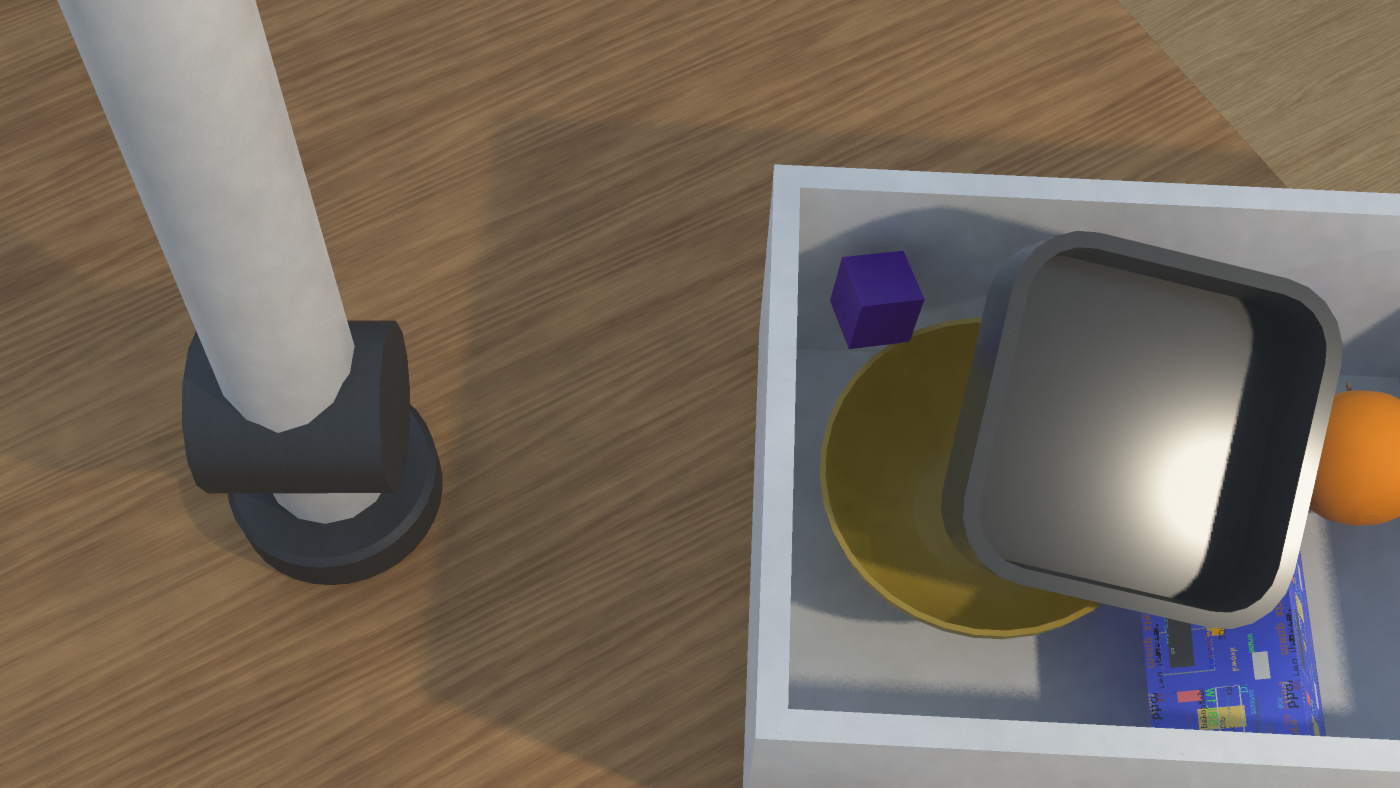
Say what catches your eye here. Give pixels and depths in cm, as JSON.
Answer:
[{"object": "block", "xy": [876, 299], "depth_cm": 80.7}]

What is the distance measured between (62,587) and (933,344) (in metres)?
0.503

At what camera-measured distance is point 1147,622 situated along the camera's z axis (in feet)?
2.601

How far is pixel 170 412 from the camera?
92.2 cm

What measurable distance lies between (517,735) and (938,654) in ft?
0.765

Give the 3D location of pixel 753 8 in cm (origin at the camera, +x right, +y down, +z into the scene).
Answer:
(3.7, -26.5, 107.2)

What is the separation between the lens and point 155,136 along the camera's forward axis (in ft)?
1.953

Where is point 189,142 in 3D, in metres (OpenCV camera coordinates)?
(-0.196, -0.097, 0.599)

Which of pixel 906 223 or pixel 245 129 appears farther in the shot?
pixel 906 223

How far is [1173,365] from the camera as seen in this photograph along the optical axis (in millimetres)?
773

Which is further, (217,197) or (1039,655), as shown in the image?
(1039,655)

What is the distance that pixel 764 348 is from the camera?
0.818 meters

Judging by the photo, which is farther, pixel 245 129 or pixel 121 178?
pixel 121 178

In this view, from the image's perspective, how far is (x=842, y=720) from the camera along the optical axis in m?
0.667

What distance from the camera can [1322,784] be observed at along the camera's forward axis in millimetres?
684

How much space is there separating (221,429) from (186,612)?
0.156m

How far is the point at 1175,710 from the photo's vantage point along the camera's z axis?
2.516 ft

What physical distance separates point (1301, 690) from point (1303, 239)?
23.6 cm
